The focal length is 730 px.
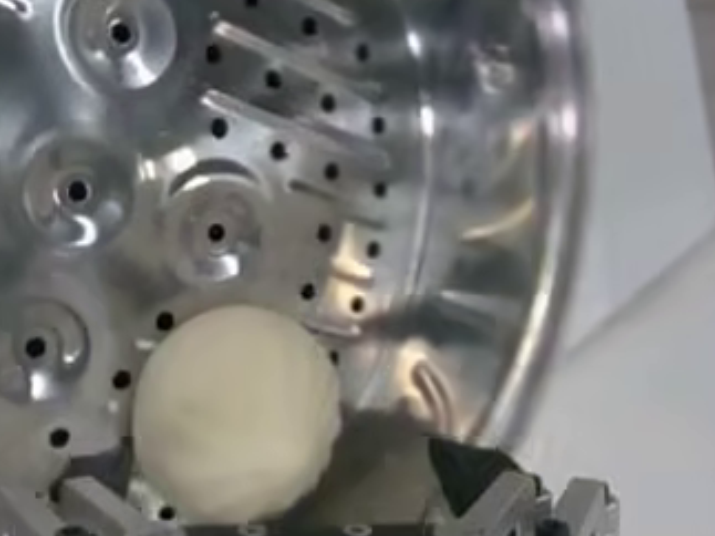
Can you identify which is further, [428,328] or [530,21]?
[428,328]

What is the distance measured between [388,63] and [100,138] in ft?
0.374

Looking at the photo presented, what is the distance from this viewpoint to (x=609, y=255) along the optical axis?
61.7 centimetres

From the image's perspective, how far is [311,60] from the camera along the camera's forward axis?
0.267 meters

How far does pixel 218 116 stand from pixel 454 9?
91 mm

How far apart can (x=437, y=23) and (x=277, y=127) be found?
0.224ft

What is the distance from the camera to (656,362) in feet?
1.897

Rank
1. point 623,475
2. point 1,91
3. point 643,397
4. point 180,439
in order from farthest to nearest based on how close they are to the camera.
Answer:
point 643,397 → point 623,475 → point 180,439 → point 1,91

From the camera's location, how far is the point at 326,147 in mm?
274

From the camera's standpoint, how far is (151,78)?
233 mm

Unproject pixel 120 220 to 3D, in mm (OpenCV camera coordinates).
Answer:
(-78, -16, 233)

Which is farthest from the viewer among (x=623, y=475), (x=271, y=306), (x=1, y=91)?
(x=623, y=475)

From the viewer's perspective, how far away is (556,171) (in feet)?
0.826

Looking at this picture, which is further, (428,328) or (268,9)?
(428,328)

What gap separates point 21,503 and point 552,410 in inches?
18.37

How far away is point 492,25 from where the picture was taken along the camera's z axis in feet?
0.838

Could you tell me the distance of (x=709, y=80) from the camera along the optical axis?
3.399 feet

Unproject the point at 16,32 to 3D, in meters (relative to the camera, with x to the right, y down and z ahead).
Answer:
(-0.102, -0.071, 0.207)

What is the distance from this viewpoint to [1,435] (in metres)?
0.220

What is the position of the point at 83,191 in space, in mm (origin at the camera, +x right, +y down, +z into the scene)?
(-88, -25, 225)

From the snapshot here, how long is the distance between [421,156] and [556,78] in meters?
0.063

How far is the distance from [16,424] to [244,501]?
79mm

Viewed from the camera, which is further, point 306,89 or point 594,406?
point 594,406
